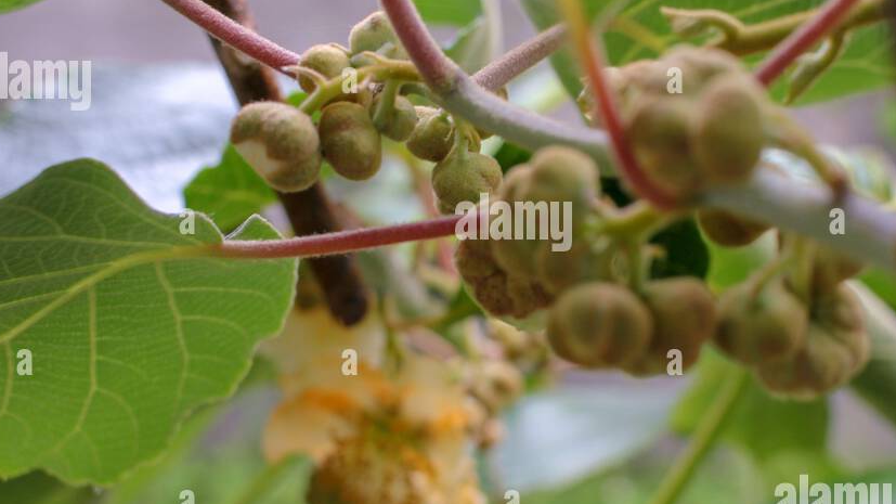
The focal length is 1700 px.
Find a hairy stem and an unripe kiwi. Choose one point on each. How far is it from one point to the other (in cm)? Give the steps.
Hairy stem: pixel (340, 238), depth ≈ 30.4 cm
Unripe kiwi: pixel (729, 128), depth ≈ 22.7 cm
Gap across the image ≈ 6.1 cm
Depth gap = 30.4 − 22.7 = 7.7 cm
Straight-line distance = √(gap across the image² + depth gap²) = √(6.1² + 7.7²) = 9.8 cm
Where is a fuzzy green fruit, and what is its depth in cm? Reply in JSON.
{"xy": [599, 326], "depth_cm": 23.9}
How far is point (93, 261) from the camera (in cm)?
33.5
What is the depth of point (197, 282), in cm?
35.6
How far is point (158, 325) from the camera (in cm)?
36.7
